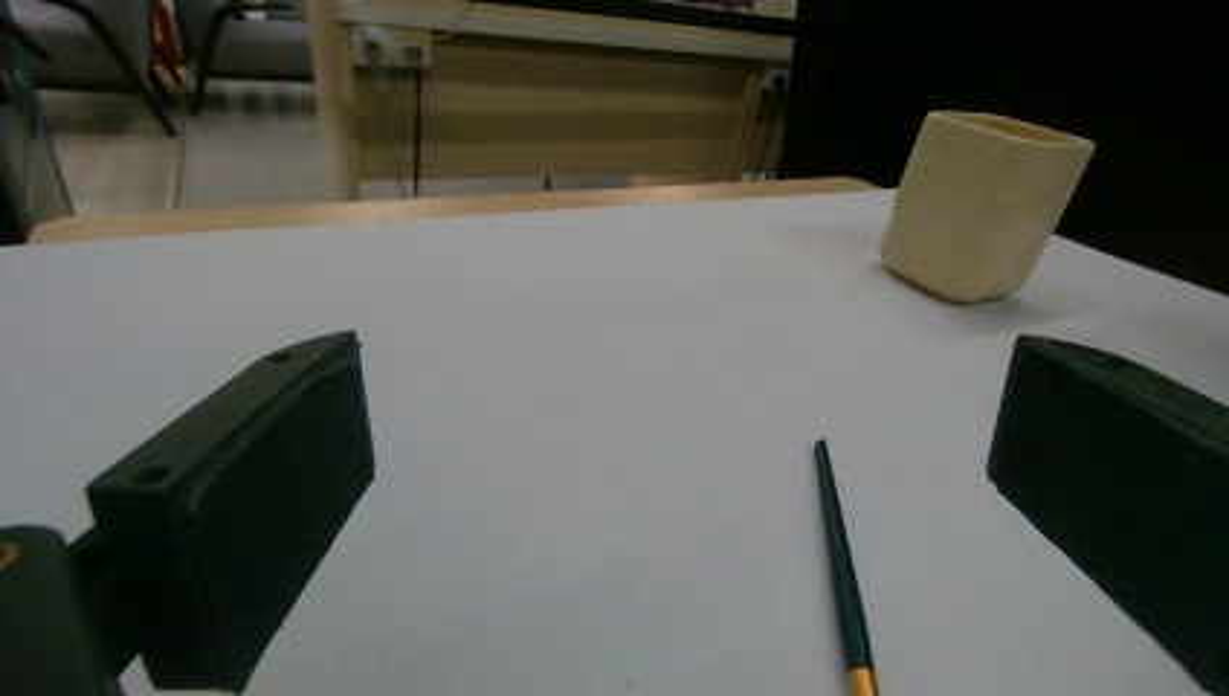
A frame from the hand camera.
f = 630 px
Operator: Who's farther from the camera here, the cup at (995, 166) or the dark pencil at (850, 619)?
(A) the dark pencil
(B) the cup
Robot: (B) the cup
